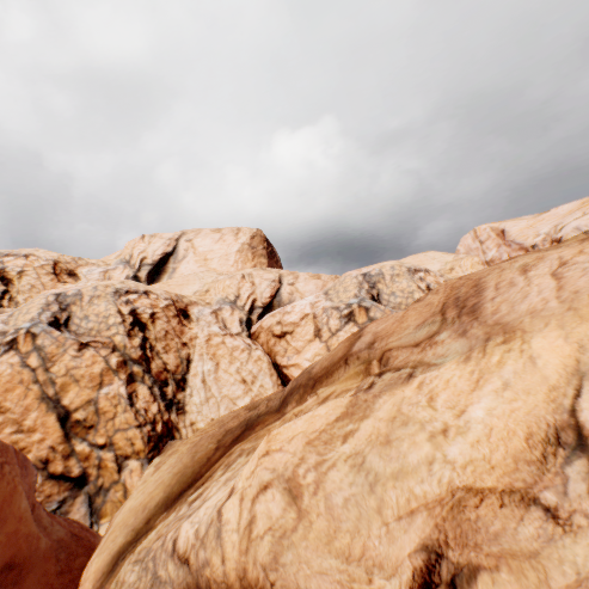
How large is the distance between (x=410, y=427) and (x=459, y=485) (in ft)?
2.60

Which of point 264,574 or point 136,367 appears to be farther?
point 136,367

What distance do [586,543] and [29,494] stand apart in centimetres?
1304

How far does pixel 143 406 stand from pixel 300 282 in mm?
22609

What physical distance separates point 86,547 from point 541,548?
1223 centimetres

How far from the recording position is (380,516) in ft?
14.6

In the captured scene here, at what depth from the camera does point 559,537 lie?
4.26 meters

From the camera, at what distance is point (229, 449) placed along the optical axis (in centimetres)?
889

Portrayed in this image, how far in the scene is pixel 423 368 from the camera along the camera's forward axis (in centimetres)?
612

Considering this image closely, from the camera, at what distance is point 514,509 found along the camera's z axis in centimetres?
438

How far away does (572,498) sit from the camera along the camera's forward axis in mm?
4295

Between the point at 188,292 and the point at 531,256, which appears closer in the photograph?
the point at 531,256

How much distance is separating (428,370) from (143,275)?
74.3 metres

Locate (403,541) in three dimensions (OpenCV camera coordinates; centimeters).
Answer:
(122, 277, 437)

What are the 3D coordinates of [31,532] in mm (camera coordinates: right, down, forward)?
(-6538, 5910, 9696)

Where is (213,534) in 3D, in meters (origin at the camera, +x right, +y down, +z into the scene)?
(-1.08, 3.18, 5.16)

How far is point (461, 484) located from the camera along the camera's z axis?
176 inches

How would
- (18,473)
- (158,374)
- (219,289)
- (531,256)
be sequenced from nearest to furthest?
(531,256) → (18,473) → (158,374) → (219,289)

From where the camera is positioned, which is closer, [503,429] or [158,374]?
[503,429]

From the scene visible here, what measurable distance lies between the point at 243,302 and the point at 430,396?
1461 inches

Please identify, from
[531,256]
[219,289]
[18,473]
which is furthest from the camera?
[219,289]

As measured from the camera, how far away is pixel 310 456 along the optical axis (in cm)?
496

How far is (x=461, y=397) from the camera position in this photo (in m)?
4.87
